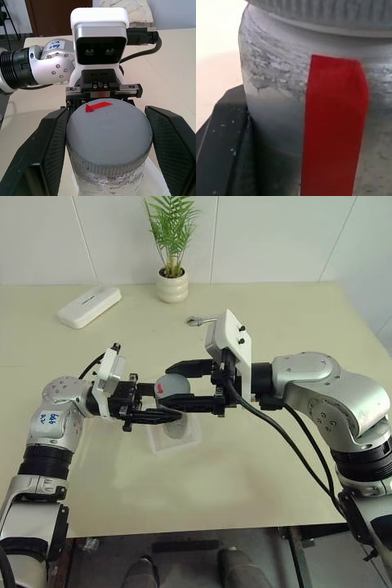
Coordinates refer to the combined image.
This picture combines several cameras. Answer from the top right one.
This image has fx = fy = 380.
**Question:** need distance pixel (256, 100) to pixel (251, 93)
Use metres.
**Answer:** 0.002 m

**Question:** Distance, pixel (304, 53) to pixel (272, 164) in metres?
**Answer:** 0.025 m

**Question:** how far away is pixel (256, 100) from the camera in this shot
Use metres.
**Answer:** 0.068 m

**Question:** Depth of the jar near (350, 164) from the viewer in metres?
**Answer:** 0.064 m

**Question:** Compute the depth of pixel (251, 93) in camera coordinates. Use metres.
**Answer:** 0.070 m

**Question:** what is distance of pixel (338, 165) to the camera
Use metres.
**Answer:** 0.064 m

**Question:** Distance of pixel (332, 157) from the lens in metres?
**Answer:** 0.063 m

